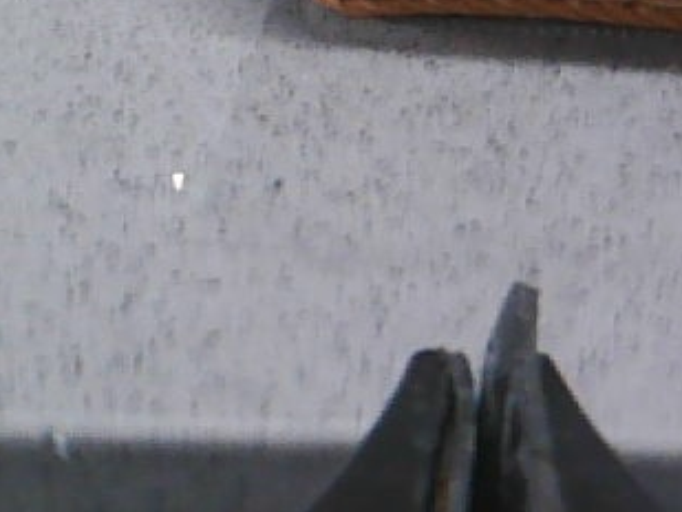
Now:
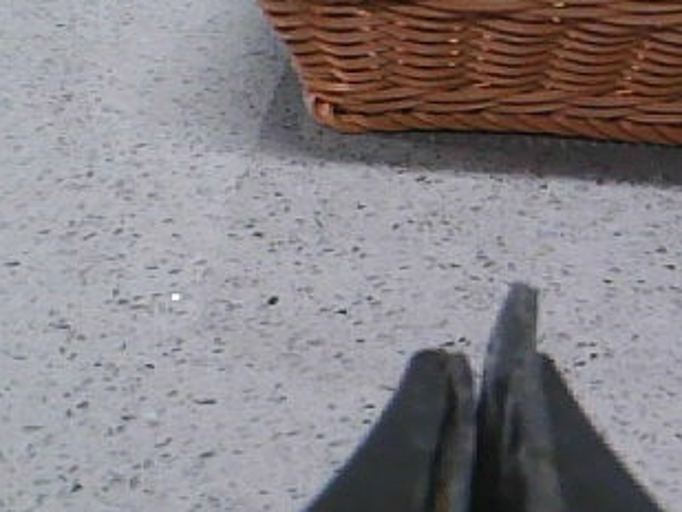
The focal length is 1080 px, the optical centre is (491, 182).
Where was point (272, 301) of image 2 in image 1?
[277, 183]
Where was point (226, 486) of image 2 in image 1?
[231, 365]
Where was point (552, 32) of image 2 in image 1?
out of view
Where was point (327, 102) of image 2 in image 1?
out of view
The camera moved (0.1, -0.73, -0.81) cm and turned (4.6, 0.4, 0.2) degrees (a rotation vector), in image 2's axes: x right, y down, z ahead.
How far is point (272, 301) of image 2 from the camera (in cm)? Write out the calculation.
Same point in image 1: (277, 183)
Lens distortion: small
Without the rotation = (277, 183) rotated by (-4.6, -0.4, -0.2) degrees = (269, 271)
Shift in y = 271 − 301 = -30 px
Pixels from centre = 271 − 182 = 89 px
Depth = (focal length × move down − pixels from centre × move ahead) ÷ shift = (1080 × (-0.73) − 89 × (-0.81)) ÷ (-30) = (-788.4 − (-72.09)) ÷ (-30) = -716.31 ÷ (-30) = 23.9 cm
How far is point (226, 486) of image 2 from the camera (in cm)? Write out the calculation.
Same point in image 1: (231, 365)
Lens distortion: small
Without the rotation = (231, 365) rotated by (-4.6, -0.4, -0.2) degrees = (219, 457)
Shift in y = 457 − 486 = -29 px
Pixels from centre = 457 − 182 = 275 px
Depth = (focal length × move down − pixels from centre × move ahead) ÷ shift = (1080 × (-0.73) − 275 × (-0.81)) ÷ (-29) = (-788.4 − (-222.75)) ÷ (-29) = -565.65 ÷ (-29) = 19.5 cm
